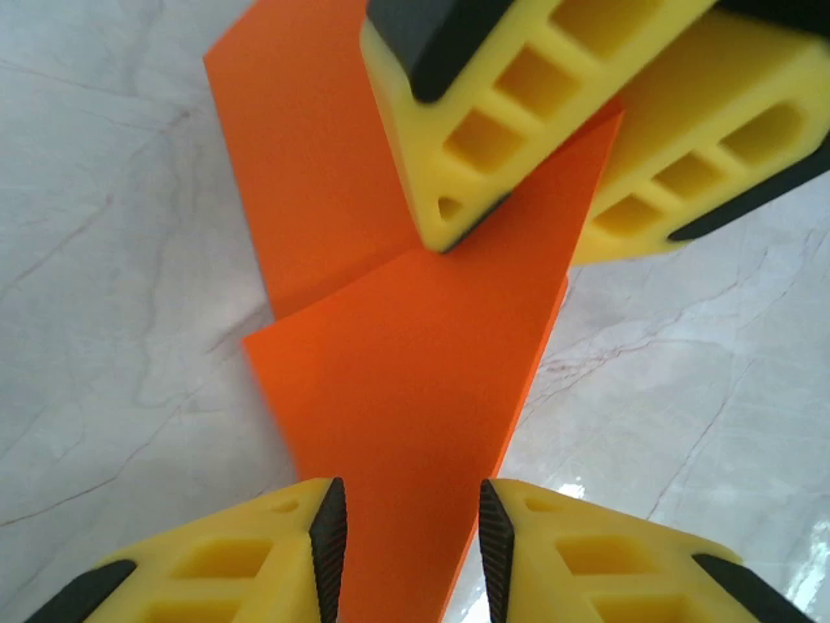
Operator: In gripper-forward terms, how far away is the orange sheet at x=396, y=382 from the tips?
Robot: Around 0.024 m forward.
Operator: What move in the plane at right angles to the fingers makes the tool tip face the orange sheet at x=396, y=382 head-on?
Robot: I'd say 0.003 m to the left and 0.011 m up.
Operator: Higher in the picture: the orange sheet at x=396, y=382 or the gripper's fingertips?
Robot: The orange sheet at x=396, y=382 is higher in the picture.
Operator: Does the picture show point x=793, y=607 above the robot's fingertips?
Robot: No.
